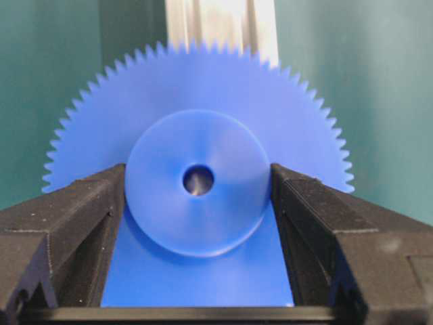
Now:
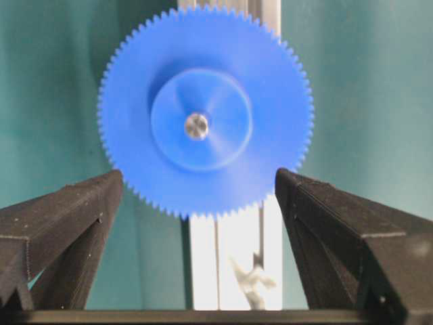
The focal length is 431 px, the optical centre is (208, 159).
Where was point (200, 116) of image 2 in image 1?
moved
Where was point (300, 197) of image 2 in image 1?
on the gripper
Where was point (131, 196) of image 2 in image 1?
hidden
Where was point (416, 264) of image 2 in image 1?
on the gripper
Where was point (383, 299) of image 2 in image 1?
on the gripper
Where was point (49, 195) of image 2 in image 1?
on the gripper
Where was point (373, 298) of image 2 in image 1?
on the gripper
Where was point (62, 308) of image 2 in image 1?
on the gripper
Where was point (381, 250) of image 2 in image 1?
on the gripper
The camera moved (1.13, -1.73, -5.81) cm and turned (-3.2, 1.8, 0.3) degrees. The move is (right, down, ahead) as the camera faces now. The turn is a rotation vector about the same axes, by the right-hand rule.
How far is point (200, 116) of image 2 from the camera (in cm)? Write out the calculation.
Same point in image 1: it moved, so can't triangulate
Estimated depth ≈ 20.0 cm
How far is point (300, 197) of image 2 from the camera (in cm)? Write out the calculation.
Same point in image 1: it moves with the camera, so can't triangulate
Estimated depth ≈ 13.4 cm
